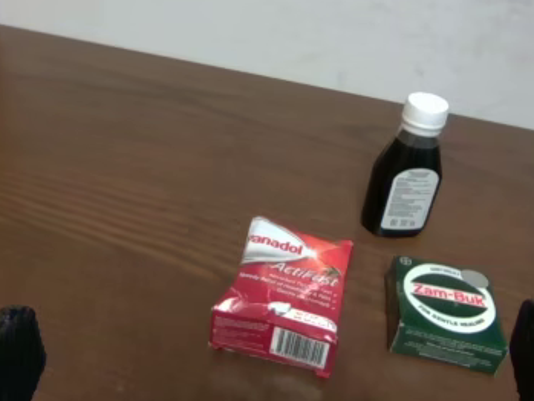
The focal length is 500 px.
Prompt: Can I get the width of the white cap located at (x=426, y=106)? [cm]
Response: 2.8

Prompt: Tell me how wide the red Panadol packet located at (x=277, y=309) is. [cm]
Response: 6.0

Prompt: please estimate depth for the white cap located at (x=426, y=106)
[cm]
Response: 33.5

Prompt: What's the spatial distance between the green Zam-Buk box located at (x=442, y=320) and the white cap located at (x=426, y=106)? [cm]
Response: 13.7

